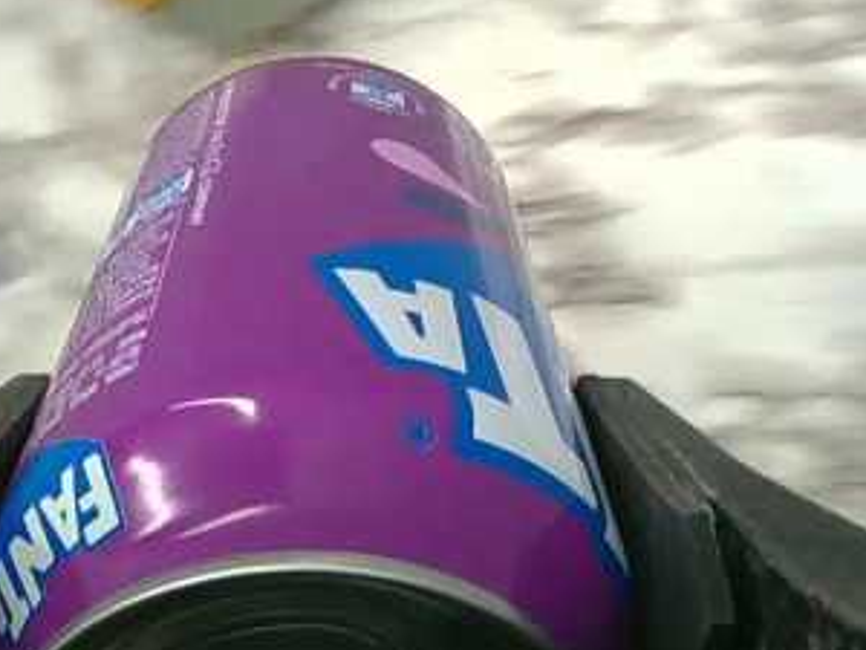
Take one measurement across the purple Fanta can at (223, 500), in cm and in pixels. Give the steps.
Real size ≈ 5.6 cm
Endpoints: (10, 486), (615, 527)
Apparent size = √((615 - 10)² + (527 - 486)²) = 606 px
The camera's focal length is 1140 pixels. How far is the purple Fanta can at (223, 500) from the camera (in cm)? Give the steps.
Distance = focal length × real size / apparent size = 1140 × 5.6 / 606 = 10.5 cm
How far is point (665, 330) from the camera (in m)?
0.528
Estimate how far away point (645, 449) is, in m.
0.118
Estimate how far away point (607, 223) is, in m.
0.560
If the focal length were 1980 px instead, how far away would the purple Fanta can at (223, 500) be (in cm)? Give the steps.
Distance = focal length × real size / apparent size = 1980 × 5.6 / 606 = 18.3 cm
